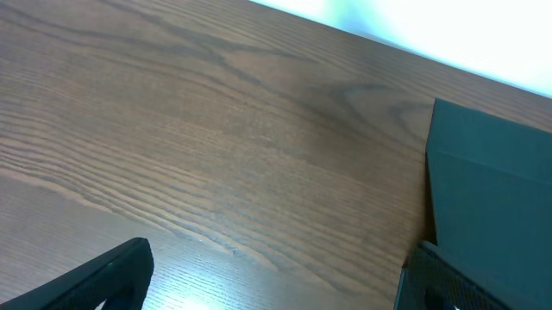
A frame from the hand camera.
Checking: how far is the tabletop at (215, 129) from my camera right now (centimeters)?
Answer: Roughly 38.0 cm.
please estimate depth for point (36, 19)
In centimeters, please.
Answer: Roughly 40.2 cm.
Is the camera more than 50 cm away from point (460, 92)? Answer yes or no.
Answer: No.
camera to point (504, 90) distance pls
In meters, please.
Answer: Roughly 0.414 m.
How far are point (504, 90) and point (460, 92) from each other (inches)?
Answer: Roughly 2.7 in.
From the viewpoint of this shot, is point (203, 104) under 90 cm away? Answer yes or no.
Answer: Yes.
